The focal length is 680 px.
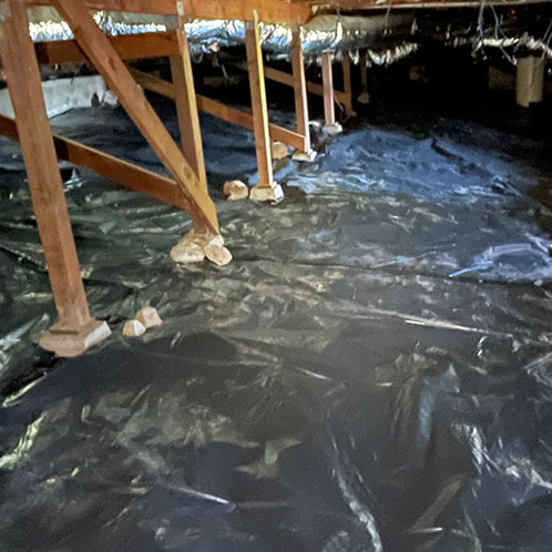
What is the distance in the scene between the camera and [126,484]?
192 cm

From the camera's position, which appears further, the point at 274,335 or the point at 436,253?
the point at 436,253

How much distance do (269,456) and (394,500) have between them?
41cm

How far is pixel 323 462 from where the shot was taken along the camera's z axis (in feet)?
6.37

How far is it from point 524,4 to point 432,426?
6.15 meters

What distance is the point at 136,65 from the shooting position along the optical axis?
33.3 ft

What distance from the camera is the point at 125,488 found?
1906 mm

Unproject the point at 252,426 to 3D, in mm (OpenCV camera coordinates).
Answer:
(-75, 485, 2155)

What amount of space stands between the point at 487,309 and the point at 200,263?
1597 mm

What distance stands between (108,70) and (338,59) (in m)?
7.46

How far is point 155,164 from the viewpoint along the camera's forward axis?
249 inches

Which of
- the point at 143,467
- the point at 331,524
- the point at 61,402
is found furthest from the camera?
the point at 61,402

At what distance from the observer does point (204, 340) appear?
2755 mm

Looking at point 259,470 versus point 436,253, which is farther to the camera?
point 436,253

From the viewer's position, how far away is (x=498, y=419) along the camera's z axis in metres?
2.10

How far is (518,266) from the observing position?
11.7 feet

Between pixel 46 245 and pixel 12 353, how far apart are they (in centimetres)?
46

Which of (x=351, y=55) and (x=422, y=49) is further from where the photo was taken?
(x=422, y=49)

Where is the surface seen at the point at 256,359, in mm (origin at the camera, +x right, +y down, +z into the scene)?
(-71, 327, 2603)

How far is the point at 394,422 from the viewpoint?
2129mm

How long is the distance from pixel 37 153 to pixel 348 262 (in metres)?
1.74

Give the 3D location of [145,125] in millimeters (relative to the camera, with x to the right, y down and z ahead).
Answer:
(-579, -654, 3287)

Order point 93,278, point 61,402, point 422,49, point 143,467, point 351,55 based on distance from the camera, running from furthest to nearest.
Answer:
point 422,49
point 351,55
point 93,278
point 61,402
point 143,467
